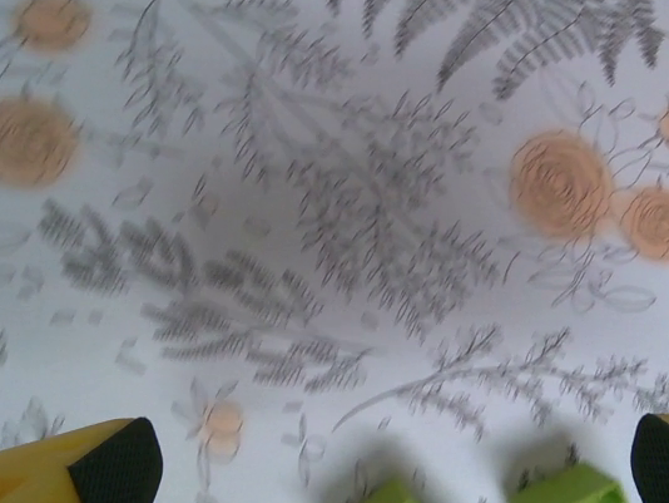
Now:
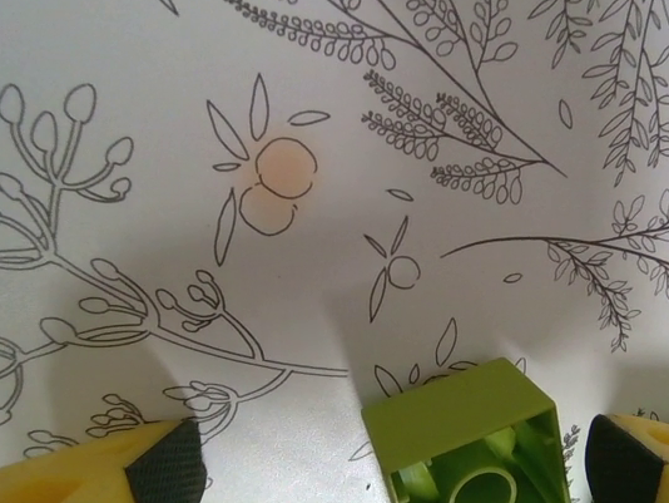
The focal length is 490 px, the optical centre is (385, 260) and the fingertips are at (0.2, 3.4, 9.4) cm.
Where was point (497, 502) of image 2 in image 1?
out of view
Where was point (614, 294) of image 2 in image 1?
[458, 405]
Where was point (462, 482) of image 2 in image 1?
out of view
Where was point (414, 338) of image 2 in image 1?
[338, 484]
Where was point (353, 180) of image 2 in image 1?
[264, 409]
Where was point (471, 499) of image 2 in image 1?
out of view
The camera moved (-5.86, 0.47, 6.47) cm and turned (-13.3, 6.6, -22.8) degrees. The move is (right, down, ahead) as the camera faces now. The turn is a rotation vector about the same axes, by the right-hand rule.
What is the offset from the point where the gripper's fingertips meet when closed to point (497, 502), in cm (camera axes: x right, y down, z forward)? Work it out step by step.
Same point in image 1: out of view, so can't triangulate
Depth by eye ≈ 9.0 cm
Right of the camera = (x − centre x) × depth / focal length = (497 − 385) × 9.0 / 490 = 2.1 cm
Down from the camera = (y − centre y) × depth / focal length = (502 − 260) × 9.0 / 490 = 4.4 cm
Offset = (right, down, depth) − fingertips = (2.1, 4.4, 9.0) − (0.2, 3.4, 9.4) = (1.9, 1.0, -0.4) cm
Is that point where the fingertips would close? yes
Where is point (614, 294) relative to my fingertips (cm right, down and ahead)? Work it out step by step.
Same point in image 1: (458, 405)
Lens distortion: small
Without the rotation = (458, 405) rotated by (13.3, -6.6, 22.8) degrees = (363, 295)
Disparity in x = 363 − 614 = -251 px
Pixels from centre = 363 − 385 = -22 px
Depth = (focal length × move right − pixels from centre × move ahead) / disparity = (490 × (-5.86) − (-22) × 6.47) / (-251) = (-2871.4 − (-142.34)) / (-251) = -2729.06 / (-251) = 10.9 cm
Right of the camera = (x − centre x) × depth / focal length = (614 − 385) × 10.9 / 490 = 5.1 cm
Down from the camera = (y − centre y) × depth / focal length = (294 − 260) × 10.9 / 490 = 0.8 cm
Offset = (right, down, depth) − fingertips = (5.1, 0.8, 10.9) − (0.2, 3.4, 9.4) = (4.9, -2.6, 1.5) cm
Is that point where the fingertips would close? no
